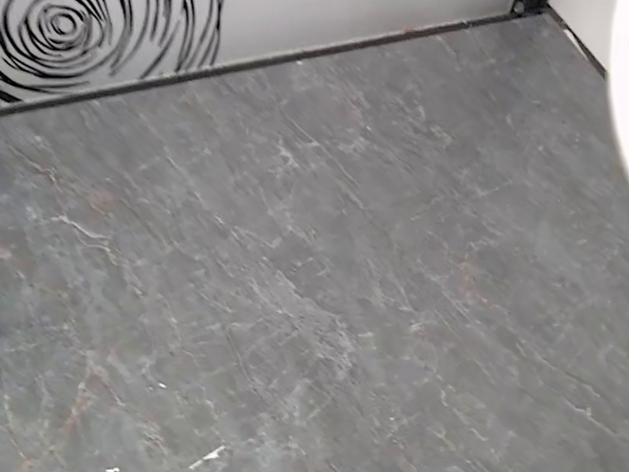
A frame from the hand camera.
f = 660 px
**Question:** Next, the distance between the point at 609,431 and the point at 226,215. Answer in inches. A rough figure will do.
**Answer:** around 14 inches

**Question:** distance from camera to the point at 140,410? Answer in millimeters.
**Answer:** around 441 millimeters

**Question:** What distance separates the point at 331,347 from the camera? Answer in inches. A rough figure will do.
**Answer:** around 19 inches

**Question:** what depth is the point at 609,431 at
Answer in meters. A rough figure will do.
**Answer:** around 0.47 meters

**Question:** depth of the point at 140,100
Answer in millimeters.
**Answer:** around 619 millimeters

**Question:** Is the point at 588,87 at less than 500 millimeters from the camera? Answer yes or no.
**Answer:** no

